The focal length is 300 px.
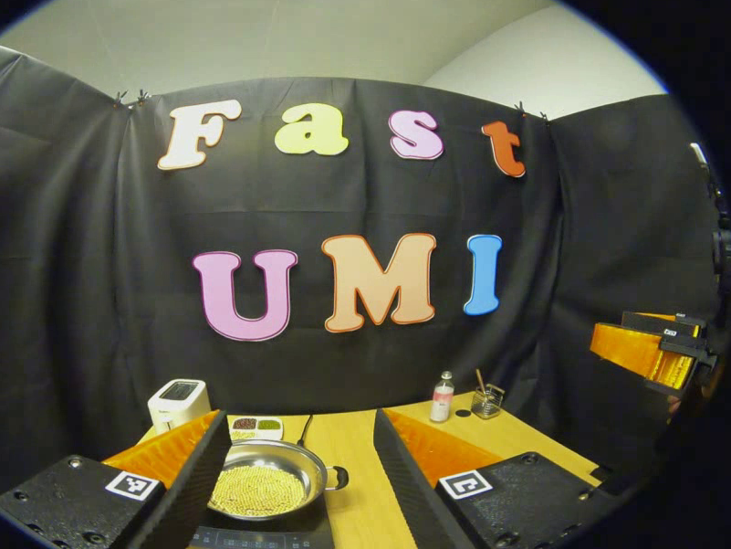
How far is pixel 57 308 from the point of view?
1.394 ft

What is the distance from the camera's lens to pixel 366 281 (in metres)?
0.838

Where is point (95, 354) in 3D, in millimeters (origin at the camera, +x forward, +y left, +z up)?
(521, 737, -257)

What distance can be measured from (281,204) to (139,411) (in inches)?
34.38

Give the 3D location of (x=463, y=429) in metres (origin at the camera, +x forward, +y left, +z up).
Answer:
(0.696, -0.308, -0.487)

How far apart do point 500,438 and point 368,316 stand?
57.3cm

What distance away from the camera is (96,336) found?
540 millimetres

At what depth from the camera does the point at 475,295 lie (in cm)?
93.8

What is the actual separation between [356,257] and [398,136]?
493 millimetres

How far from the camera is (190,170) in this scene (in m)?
0.719

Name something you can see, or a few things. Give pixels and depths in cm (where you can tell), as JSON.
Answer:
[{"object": "pot", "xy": [268, 480]}, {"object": "white toaster", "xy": [177, 402], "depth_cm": 51.5}, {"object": "small cup", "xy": [489, 402], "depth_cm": 76.0}, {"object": "desk", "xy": [361, 521]}, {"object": "black cooktop", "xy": [266, 537]}, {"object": "bottle", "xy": [441, 398], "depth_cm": 74.3}]

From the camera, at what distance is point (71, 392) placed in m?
0.404

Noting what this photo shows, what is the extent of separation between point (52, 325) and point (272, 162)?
0.831 m

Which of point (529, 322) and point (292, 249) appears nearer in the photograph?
point (292, 249)

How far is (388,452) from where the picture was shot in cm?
10.7

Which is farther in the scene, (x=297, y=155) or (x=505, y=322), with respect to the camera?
(x=505, y=322)

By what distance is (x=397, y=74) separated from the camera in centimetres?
115.2
